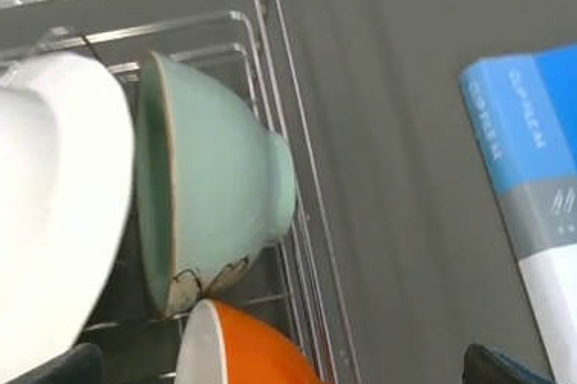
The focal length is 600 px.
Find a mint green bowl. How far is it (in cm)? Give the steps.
Location: (215, 175)
Edges: (215, 81), (215, 291)
Apparent size = 291 - 81 = 210 px
True size ≈ 9.0 cm
Distance from the camera = focal length * true size / apparent size = 600 * 9.0 / 210 = 25.7 cm
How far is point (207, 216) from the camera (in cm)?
23.6
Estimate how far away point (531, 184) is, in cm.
34.7
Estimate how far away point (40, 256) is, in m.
0.226
